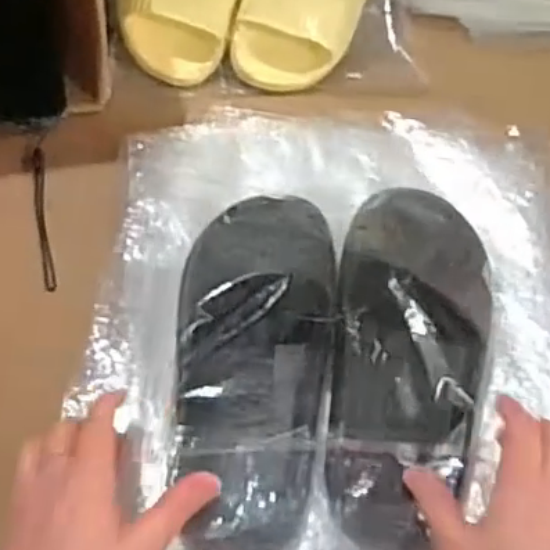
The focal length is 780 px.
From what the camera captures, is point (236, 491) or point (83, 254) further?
point (83, 254)

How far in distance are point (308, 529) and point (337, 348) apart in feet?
0.368

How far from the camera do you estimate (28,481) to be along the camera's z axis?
17.23 inches

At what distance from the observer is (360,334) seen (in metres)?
0.504

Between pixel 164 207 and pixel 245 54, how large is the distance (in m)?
0.184

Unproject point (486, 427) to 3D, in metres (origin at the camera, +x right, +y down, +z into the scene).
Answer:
(0.142, 0.102, 0.527)

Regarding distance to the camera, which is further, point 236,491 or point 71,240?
point 71,240

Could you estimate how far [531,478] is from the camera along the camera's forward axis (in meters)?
0.442

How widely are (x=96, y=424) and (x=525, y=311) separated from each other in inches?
12.47

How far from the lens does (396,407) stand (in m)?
0.499

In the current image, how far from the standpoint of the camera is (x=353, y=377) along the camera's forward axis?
502 mm

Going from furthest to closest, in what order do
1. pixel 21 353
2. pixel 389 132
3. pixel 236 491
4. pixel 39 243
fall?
pixel 389 132 > pixel 39 243 > pixel 21 353 > pixel 236 491

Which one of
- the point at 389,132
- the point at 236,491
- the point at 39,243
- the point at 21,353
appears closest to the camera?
the point at 236,491

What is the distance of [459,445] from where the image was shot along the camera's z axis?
0.493m

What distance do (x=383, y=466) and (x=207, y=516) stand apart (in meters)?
0.115

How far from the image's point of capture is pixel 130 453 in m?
0.494

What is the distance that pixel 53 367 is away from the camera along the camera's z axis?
22.02 inches

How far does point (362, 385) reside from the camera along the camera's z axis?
50.0cm

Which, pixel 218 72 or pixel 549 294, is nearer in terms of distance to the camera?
pixel 549 294

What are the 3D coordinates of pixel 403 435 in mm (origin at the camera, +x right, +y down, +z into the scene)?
(81, 101, 497)

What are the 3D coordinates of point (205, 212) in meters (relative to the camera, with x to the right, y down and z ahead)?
(-0.055, -0.050, 0.618)

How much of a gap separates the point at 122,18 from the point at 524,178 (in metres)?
0.378

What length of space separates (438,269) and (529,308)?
0.074m
